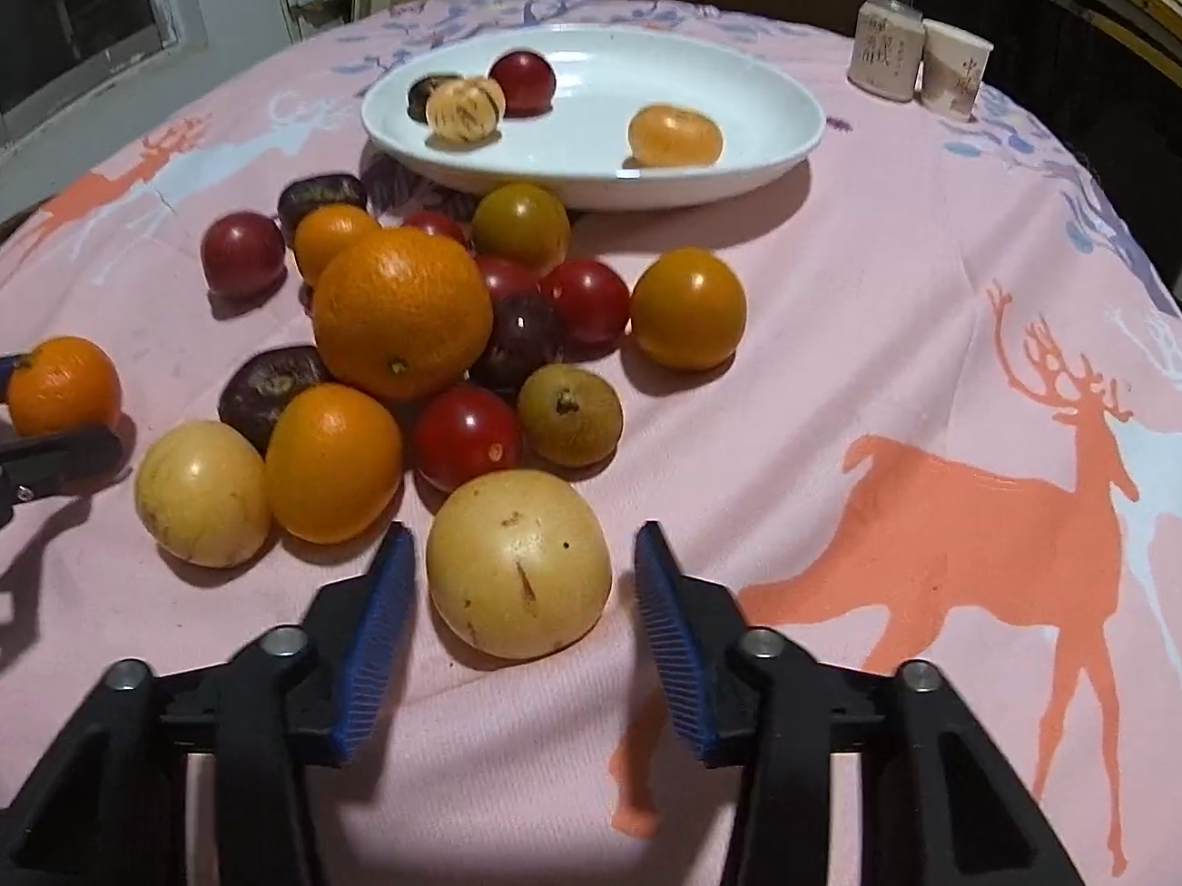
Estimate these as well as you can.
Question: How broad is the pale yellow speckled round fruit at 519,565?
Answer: 39 millimetres

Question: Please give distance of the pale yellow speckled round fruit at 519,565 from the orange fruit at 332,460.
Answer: 51 millimetres

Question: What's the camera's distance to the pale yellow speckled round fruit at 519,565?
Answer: 106 millimetres

